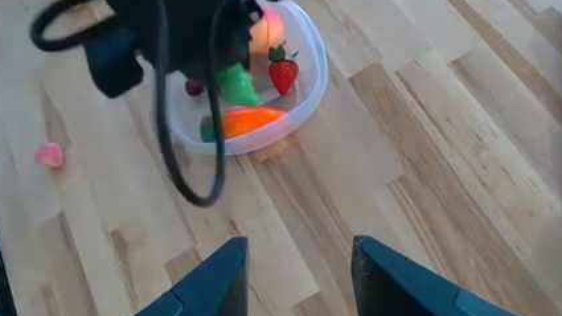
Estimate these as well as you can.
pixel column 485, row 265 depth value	38 cm
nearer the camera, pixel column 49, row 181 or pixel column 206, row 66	pixel column 206, row 66
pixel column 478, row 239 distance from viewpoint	39 cm
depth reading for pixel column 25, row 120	55 cm
